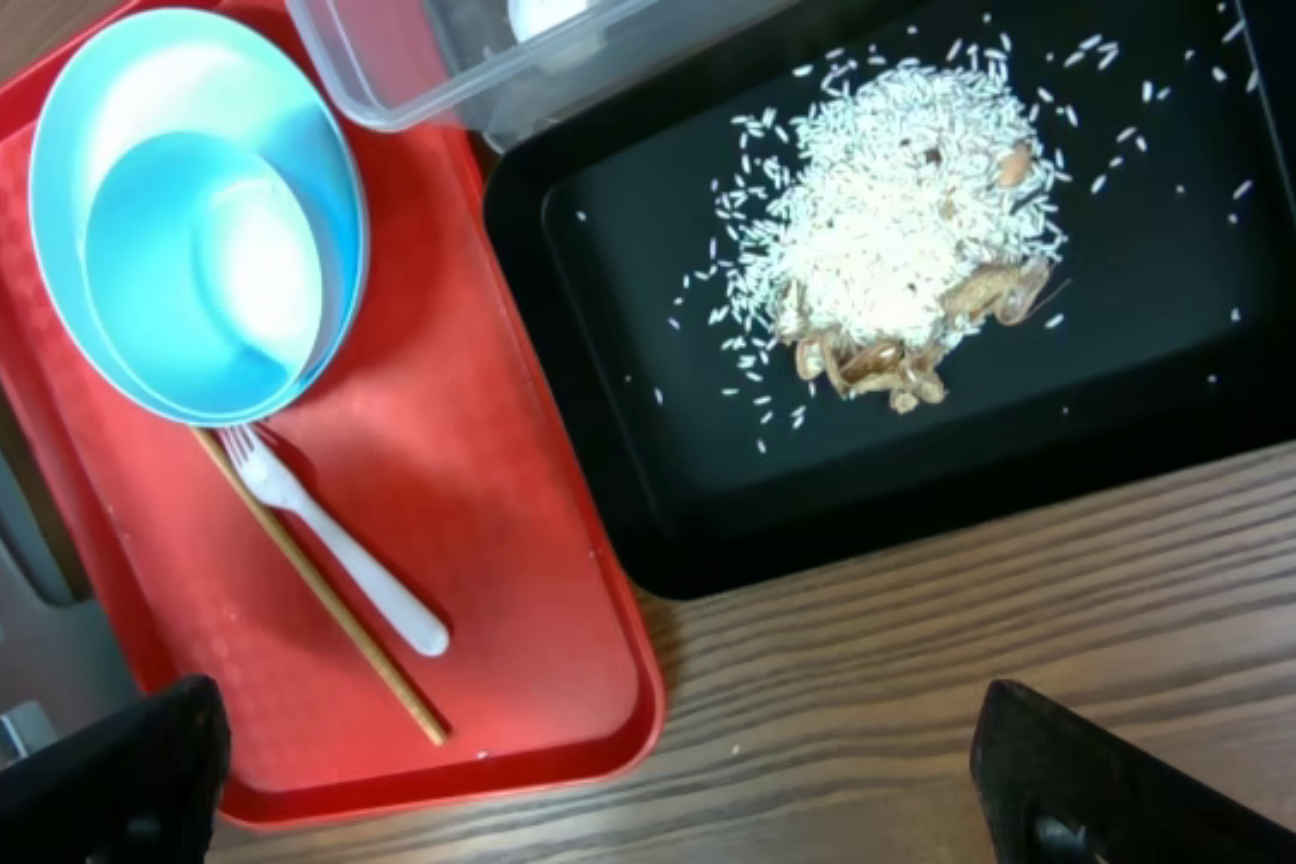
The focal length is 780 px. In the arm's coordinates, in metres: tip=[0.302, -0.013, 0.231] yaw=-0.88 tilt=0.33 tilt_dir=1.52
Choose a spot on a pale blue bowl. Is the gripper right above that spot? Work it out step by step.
Pale blue bowl: pixel (178, 70)
Spot straight below the gripper: (746, 400)
Gap right in the image ≈ -0.252 m
Gap up in the image ≈ 0.138 m
Image right, in the arm's axes = (cos(yaw), sin(yaw)) = (cos(-0.88), sin(-0.88)) = (0.637, -0.771)
Image up, in the arm's axes = (-sin(yaw), cos(yaw)) = (0.771, 0.637)
Move = gap right * image right + gap up * image up = -0.252 * (0.637, -0.771) + 0.138 * (0.771, 0.637) = (-0.054, 0.282) m
New position = tip + move = (0.302, -0.013) + (-0.054, 0.282) = (0.248, 0.269) m
Distance to move = sqrt((-0.054)^2 + 0.282^2) = 0.287 m
Lined up (within 0.02 m)? 0.287 >= 0.02, so no
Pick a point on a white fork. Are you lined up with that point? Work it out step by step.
White fork: pixel (267, 478)
Spot straight below the gripper: (746, 400)
Gap right in the image ≈ -0.232 m
Gap up in the image ≈ -0.050 m
Image right, in the arm's axes = (cos(yaw), sin(yaw)) = (cos(-0.88), sin(-0.88)) = (0.637, -0.771)
Image up, in the arm's axes = (-sin(yaw), cos(yaw)) = (0.771, 0.637)
Move = gap right * image right + gap up * image up = -0.232 * (0.637, -0.771) + (-0.050) * (0.771, 0.637) = (-0.186, 0.147) m
New position = tip + move = (0.302, -0.013) + (-0.186, 0.147) = (0.116, 0.134) m
Distance to move = sqrt((-0.186)^2 + 0.147^2) = 0.237 m
Lined up (within 0.02 m)? 0.237 >= 0.02, so no
